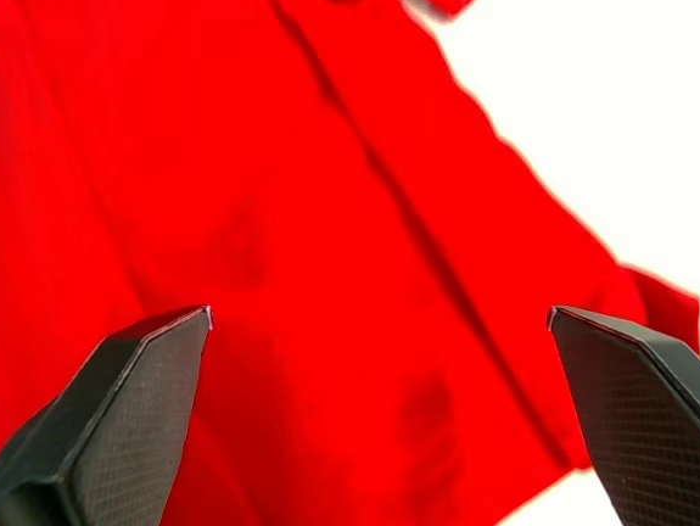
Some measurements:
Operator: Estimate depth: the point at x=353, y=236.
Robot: 0.166 metres
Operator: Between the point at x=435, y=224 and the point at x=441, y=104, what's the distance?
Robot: 0.062 metres
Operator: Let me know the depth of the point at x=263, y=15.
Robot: 0.211 metres
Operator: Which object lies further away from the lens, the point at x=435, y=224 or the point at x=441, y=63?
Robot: the point at x=441, y=63
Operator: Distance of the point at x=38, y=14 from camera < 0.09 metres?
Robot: no
